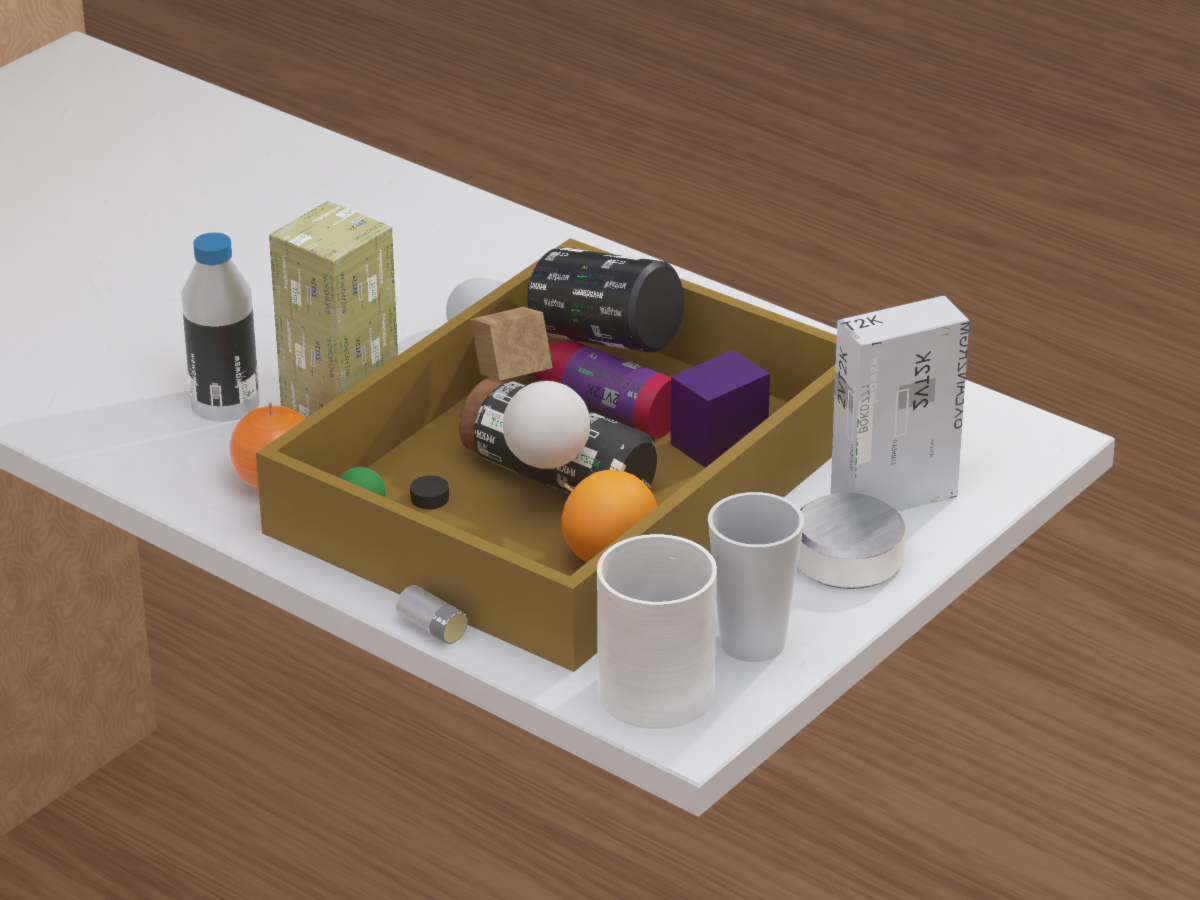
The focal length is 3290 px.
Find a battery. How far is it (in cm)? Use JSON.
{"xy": [431, 614], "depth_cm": 241.6}
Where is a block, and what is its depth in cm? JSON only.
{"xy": [717, 405], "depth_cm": 258.1}
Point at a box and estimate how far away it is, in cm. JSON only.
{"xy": [331, 303], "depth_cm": 254.1}
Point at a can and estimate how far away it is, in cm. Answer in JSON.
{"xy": [851, 541], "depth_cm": 246.8}
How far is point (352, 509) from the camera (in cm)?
246.2
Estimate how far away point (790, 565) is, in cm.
235.9
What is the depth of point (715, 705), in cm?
236.1
